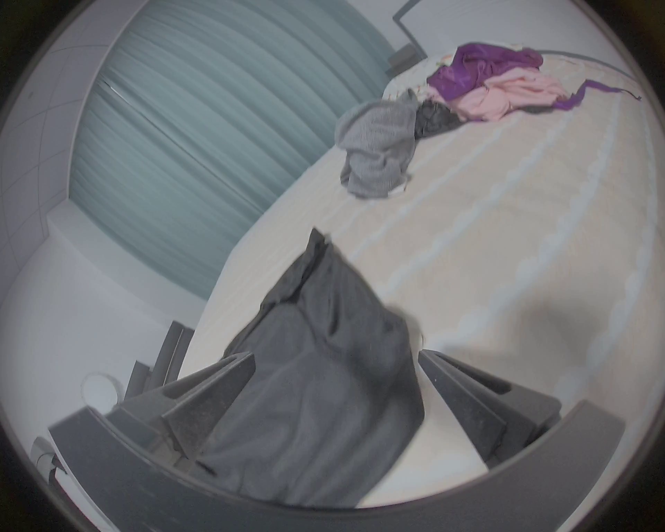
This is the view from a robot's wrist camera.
Operator: Which is the far one, point x=293, y=298 or point x=249, y=369?
Robot: point x=293, y=298
Operator: What depth does the camera see point x=405, y=326 at (cm)? A rough figure will do.
Robot: 13
Operator: Check whether the distance from the camera to point x=317, y=387 is below 30cm.
Robot: yes
Operator: Looking at this photo, what's the depth of point x=206, y=225 (cm)? A rough figure will do.
Robot: 149
